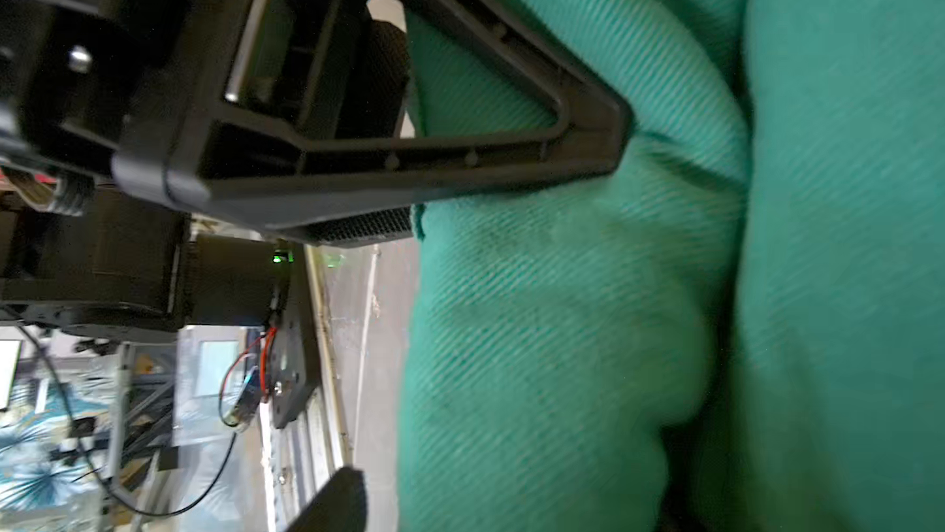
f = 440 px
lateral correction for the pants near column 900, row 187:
Right
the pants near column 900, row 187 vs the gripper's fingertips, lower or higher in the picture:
Higher
